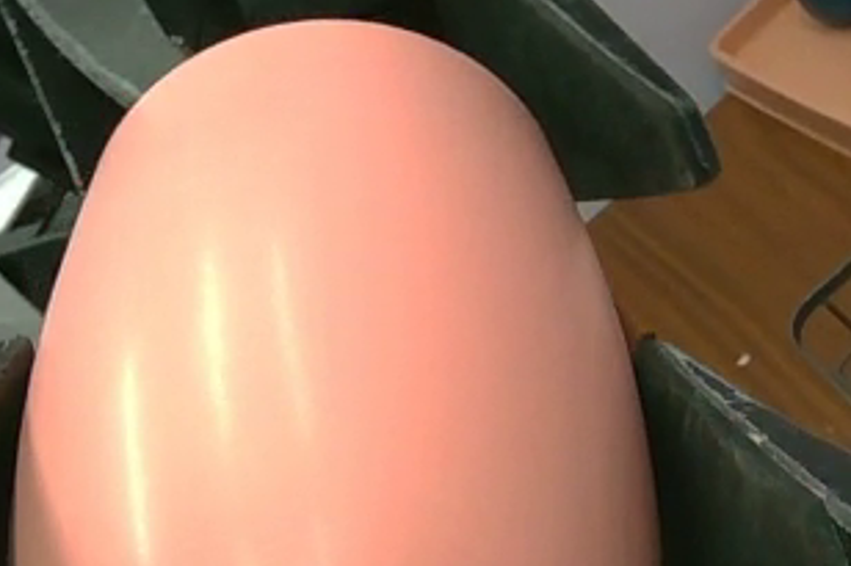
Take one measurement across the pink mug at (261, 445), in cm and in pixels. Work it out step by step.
Physical size ~ 6.7 cm
Endpoints: (23, 445), (645, 445)
Apparent size = 645 - 23 = 622 px
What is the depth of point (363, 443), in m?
0.099
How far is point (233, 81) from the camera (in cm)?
14.5
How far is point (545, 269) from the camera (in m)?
0.124
